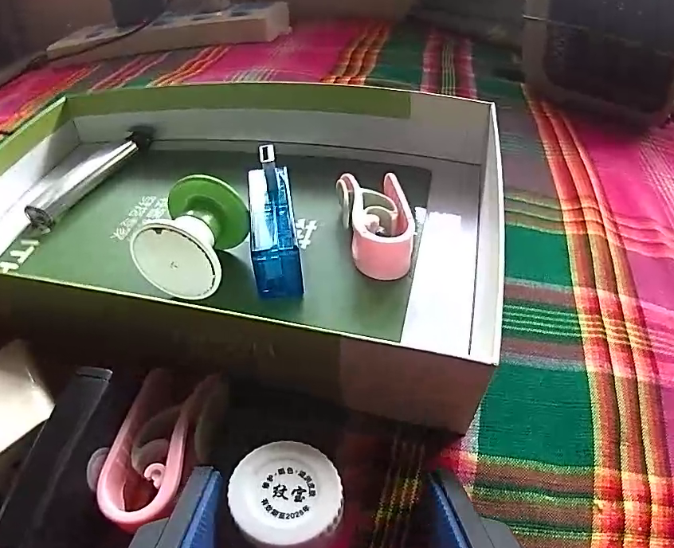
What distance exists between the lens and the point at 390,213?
17.9cm

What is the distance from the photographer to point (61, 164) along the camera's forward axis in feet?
0.840

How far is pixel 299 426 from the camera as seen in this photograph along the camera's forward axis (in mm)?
134

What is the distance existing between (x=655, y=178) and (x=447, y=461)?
0.767ft

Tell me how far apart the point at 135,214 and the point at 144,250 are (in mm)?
63

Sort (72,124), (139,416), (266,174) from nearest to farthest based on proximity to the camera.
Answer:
(139,416) → (266,174) → (72,124)

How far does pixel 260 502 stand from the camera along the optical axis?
0.101 metres

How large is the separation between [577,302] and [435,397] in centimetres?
8.5

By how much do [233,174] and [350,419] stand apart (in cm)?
14.0

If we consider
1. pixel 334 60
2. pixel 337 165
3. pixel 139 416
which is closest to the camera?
pixel 139 416

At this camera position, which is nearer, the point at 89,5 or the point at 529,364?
the point at 529,364

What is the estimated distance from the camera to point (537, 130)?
277 mm

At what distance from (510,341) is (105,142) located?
0.811 ft

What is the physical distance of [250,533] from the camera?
0.096m

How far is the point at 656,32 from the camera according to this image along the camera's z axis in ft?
0.802

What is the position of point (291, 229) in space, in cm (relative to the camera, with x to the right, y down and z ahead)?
(-1.5, -1.5, 16.2)

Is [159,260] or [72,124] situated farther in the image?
[72,124]

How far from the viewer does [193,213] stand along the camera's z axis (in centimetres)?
16.6

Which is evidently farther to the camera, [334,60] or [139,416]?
[334,60]

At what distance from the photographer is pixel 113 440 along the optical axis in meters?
0.111

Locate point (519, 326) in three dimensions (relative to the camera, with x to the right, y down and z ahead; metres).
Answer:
(0.063, 0.016, 0.161)

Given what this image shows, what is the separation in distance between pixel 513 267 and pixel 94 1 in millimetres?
596

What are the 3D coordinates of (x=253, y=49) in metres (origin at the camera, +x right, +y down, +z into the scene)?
(-0.069, -0.198, 0.393)
